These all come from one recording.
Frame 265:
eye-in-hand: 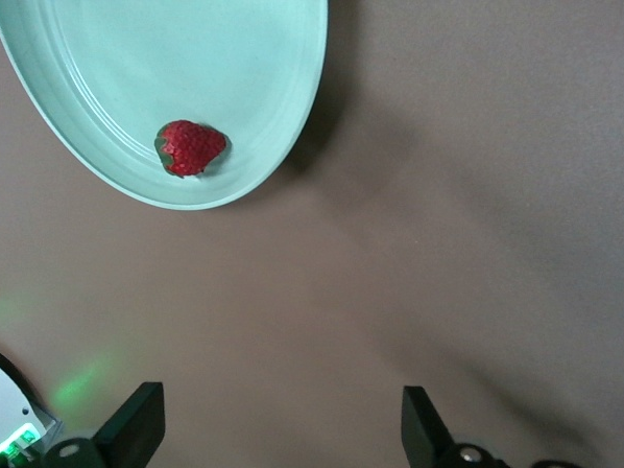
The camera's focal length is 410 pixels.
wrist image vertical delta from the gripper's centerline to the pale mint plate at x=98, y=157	0.116 m up.
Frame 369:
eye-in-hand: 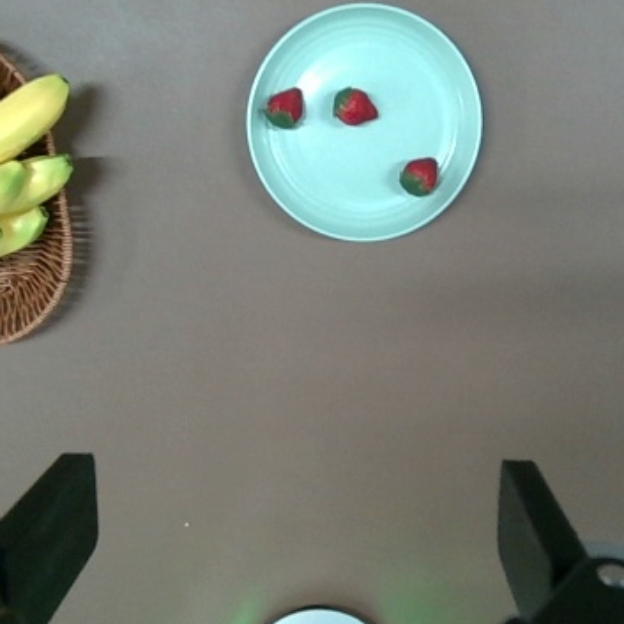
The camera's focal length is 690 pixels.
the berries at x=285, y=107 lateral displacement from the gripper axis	0.037 m to the left.
